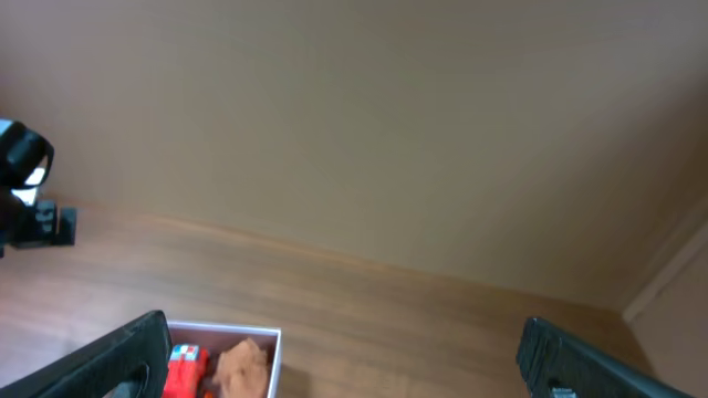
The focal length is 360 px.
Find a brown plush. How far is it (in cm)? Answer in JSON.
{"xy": [241, 366], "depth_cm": 52.2}
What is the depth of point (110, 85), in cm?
76.5
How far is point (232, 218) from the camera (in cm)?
91.4
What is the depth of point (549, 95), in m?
0.599
